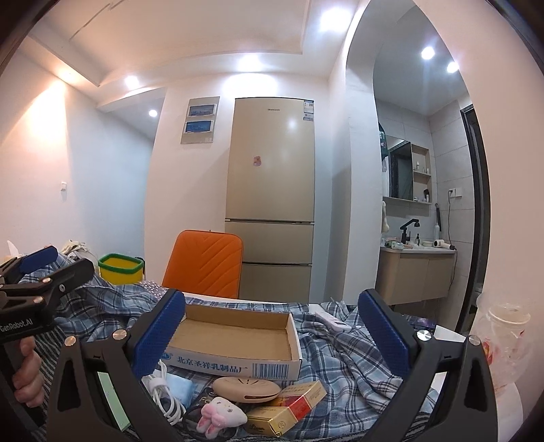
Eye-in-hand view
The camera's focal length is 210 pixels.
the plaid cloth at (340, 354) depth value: 0.31 meters
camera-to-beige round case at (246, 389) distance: 0.18 meters
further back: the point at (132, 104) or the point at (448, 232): the point at (132, 104)
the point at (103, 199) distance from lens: 2.22 meters
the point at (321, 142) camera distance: 1.71 meters
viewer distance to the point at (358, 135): 1.26 meters
